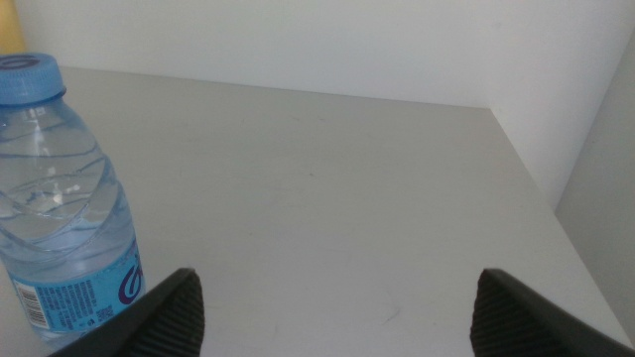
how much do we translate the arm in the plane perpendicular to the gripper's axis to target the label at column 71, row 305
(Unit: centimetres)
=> left: 13.0; down: 6.7
